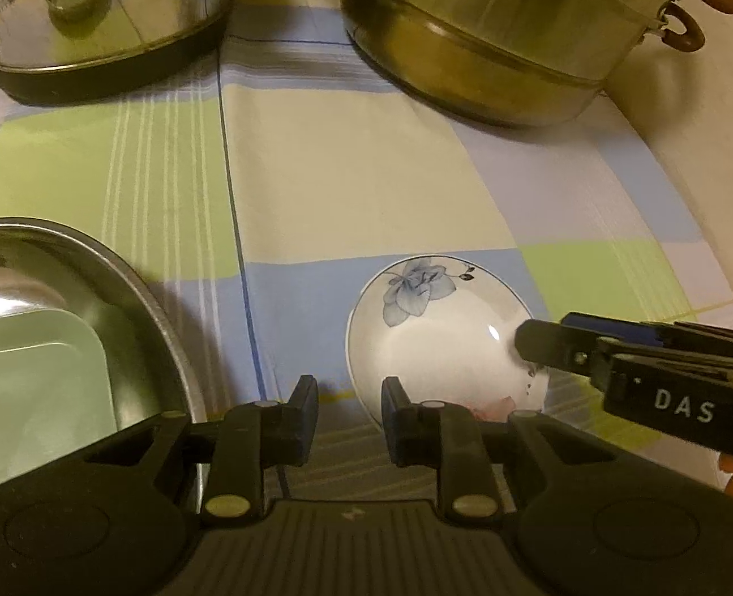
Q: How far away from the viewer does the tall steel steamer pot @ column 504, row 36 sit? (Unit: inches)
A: 9.1 in.
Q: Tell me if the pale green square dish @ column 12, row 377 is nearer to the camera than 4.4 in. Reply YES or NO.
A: NO.
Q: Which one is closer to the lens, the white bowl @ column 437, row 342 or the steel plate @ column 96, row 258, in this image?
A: The steel plate.
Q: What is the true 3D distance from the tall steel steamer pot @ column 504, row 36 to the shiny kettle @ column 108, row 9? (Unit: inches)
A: 10.4 in.
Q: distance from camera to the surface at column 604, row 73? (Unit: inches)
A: 10.5 in.
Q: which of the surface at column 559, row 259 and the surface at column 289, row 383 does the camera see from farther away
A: The surface at column 559, row 259.
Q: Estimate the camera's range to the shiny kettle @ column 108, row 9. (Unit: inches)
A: 7.4 in.
